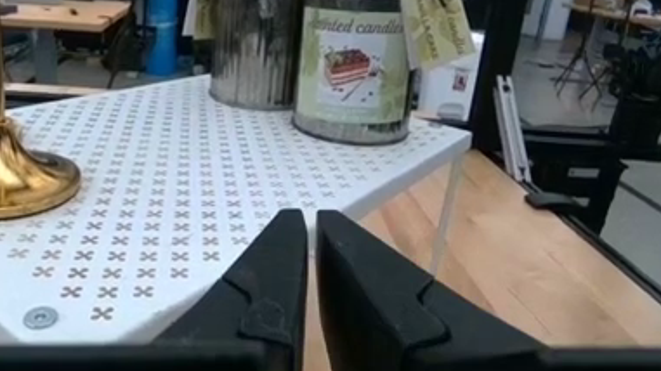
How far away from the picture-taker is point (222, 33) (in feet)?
1.25

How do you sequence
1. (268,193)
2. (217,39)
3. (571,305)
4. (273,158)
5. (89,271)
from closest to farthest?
(89,271)
(268,193)
(273,158)
(217,39)
(571,305)

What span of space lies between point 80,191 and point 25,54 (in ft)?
10.54

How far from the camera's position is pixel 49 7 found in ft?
7.07

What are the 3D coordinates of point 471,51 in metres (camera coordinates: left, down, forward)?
(-0.080, -0.078, 0.330)

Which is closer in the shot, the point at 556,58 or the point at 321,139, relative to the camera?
the point at 321,139

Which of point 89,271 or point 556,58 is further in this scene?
point 556,58

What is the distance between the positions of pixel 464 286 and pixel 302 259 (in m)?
0.42

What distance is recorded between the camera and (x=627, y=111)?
2.816ft

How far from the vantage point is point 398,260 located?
0.274 ft

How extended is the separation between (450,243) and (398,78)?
252 millimetres

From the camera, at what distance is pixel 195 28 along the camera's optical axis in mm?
394

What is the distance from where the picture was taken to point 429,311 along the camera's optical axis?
6.9cm

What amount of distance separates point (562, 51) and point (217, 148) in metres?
4.57

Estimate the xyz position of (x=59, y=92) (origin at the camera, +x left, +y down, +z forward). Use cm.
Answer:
(39.7, -13.5, 77.5)

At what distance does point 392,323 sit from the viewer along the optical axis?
0.217 feet

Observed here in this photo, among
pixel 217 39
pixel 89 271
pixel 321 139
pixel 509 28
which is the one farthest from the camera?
pixel 509 28

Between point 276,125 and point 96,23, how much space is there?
1855 millimetres

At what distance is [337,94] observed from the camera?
13.06 inches

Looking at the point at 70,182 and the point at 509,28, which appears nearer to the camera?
the point at 70,182

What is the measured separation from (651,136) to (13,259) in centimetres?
89.7

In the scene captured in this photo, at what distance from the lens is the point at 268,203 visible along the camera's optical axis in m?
0.25

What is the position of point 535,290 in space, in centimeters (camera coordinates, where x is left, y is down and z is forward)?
(-16.6, 8.5, 49.3)
